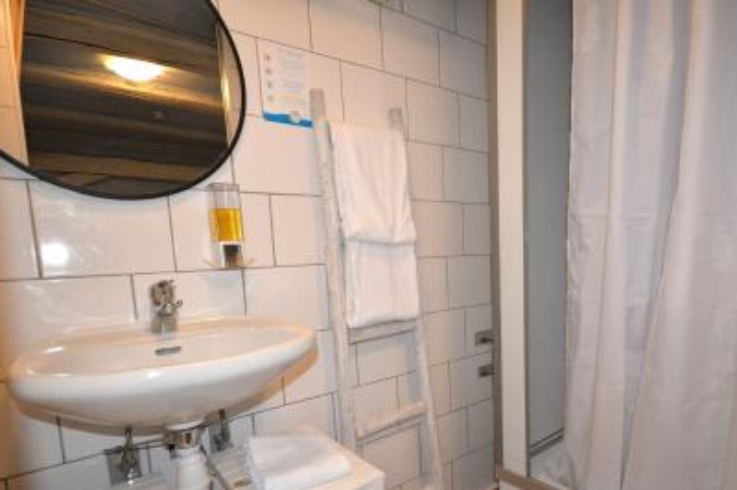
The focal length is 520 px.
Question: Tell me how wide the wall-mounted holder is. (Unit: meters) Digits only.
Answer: 0.07

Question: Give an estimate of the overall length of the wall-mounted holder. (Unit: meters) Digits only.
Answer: 0.19

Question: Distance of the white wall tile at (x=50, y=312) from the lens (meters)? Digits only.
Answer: 1.09

